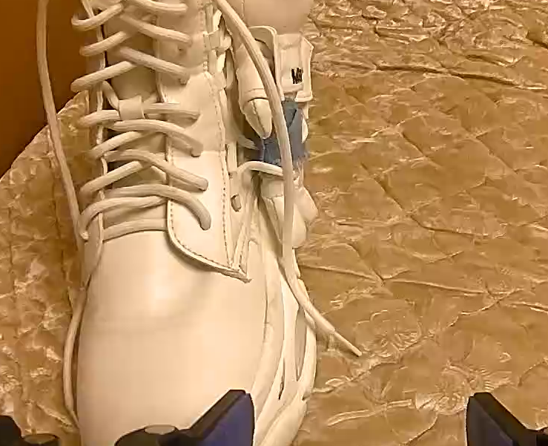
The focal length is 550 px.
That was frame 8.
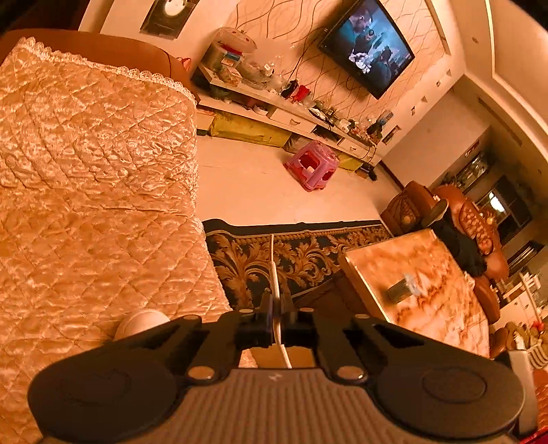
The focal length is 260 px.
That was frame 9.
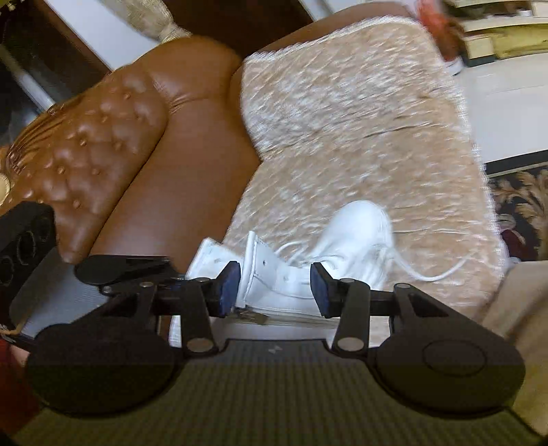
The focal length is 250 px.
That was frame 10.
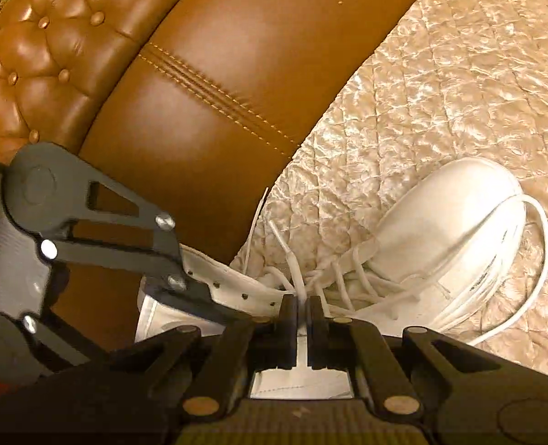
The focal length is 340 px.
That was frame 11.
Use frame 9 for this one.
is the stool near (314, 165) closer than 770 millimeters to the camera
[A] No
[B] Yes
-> [A]
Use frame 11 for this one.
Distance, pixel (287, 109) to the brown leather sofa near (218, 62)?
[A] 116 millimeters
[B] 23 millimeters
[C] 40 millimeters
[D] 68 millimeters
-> [A]
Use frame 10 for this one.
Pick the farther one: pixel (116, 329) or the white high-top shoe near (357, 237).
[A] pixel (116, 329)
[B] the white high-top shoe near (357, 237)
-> [B]
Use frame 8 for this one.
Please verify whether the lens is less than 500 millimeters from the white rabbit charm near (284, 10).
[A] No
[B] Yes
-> [B]
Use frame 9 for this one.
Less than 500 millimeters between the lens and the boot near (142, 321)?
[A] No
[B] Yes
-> [B]
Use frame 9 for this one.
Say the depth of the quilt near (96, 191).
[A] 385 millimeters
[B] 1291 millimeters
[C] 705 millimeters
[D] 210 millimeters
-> [A]
